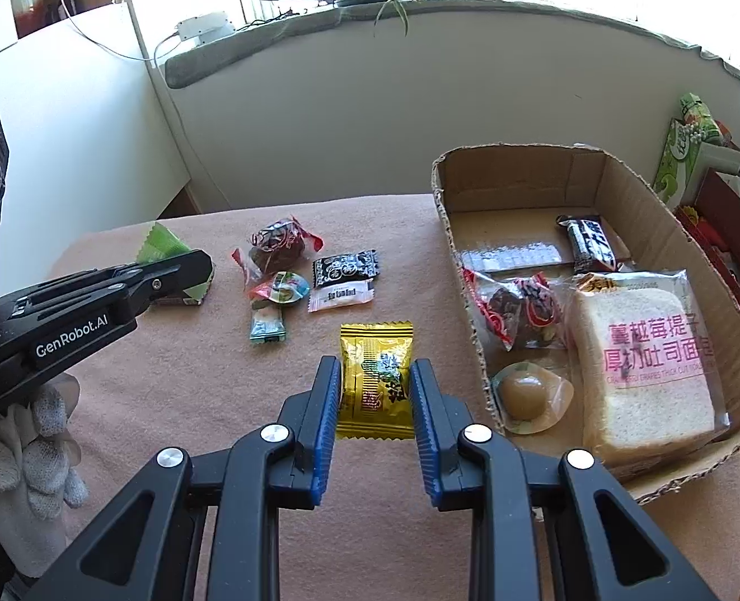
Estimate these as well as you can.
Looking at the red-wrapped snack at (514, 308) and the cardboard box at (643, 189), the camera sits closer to the red-wrapped snack.
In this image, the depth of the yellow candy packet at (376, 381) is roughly 117 millimetres.
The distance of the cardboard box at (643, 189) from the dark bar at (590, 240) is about 70 millimetres.
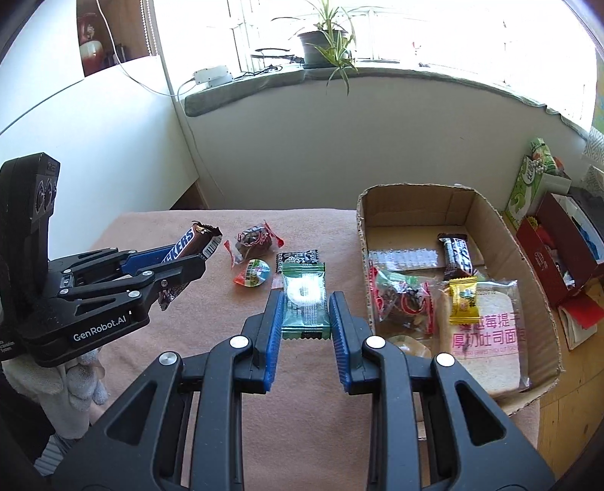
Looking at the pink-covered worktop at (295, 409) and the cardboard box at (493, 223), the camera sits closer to the pink-covered worktop.
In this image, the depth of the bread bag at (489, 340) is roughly 135 millimetres.
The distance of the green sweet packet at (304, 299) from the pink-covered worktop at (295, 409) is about 123 millimetres.
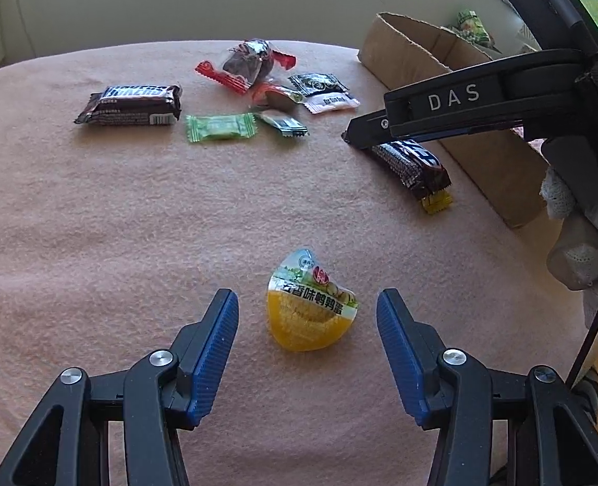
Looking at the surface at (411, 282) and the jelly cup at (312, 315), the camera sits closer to the jelly cup at (312, 315).
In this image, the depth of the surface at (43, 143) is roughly 160 millimetres.
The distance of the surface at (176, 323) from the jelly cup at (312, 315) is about 59 millimetres.
